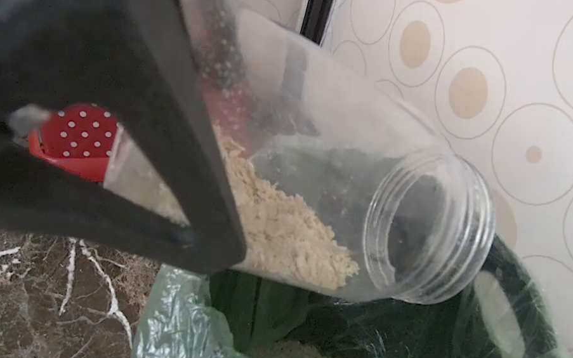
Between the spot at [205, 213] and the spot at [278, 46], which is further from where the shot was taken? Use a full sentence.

Measured from the camera, the farther of the spot at [278, 46] and the spot at [205, 213] is the spot at [278, 46].

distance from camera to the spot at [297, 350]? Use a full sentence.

Seen from the camera, the spot at [297, 350] lies at a depth of 40.5 centimetres.

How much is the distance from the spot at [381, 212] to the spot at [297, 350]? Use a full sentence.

The segment joining the spot at [381, 212] and the spot at [297, 350] has a length of 31.3 centimetres.

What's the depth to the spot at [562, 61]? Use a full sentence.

Seen from the camera, the spot at [562, 61] lies at a depth of 42.9 centimetres.

